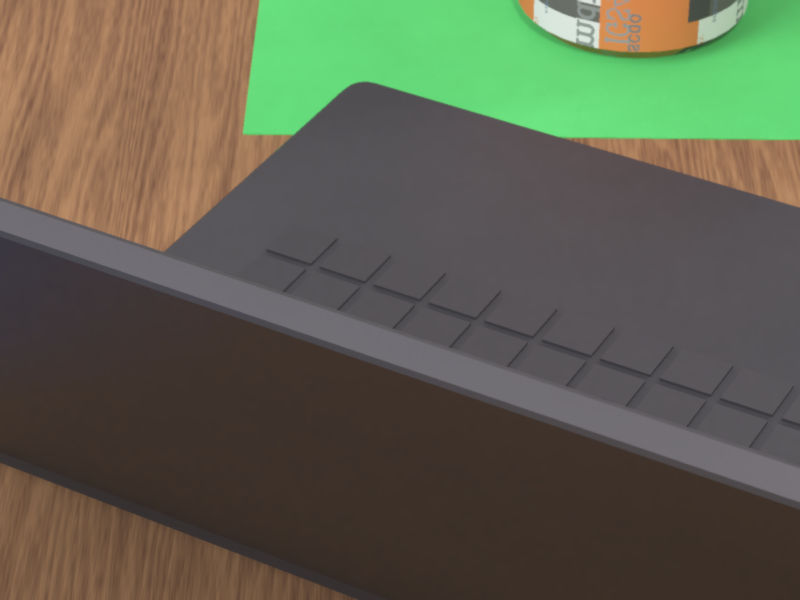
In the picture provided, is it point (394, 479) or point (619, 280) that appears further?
point (619, 280)

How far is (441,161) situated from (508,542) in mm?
292

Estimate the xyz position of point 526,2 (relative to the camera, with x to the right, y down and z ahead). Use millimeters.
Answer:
(45, -106, 958)

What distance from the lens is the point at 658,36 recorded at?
935mm

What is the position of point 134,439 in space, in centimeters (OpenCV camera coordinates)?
(-6.6, 3.5, 66.8)

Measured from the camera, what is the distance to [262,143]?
0.90m

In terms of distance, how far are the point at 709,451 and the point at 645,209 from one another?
0.36m

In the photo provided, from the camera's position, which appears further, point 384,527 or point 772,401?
point 772,401

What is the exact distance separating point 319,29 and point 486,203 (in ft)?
0.47

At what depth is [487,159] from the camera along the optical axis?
34.34 inches

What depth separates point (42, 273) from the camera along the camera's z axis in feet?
1.84

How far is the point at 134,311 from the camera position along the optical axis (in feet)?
1.83

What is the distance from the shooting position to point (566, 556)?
23.03 inches

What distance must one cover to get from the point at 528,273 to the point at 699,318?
0.06 m

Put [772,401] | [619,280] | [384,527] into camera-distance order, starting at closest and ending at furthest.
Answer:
[384,527] → [772,401] → [619,280]

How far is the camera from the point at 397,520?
24.55 inches

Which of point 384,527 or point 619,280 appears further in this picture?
point 619,280

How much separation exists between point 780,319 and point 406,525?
0.703 ft

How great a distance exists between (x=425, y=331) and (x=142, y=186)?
0.442 ft

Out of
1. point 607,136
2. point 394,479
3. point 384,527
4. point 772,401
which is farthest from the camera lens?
point 607,136

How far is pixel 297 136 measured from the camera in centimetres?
88.4

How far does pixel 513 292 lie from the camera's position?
813 millimetres

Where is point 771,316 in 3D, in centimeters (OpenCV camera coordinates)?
(11.1, 0.5, 80.3)
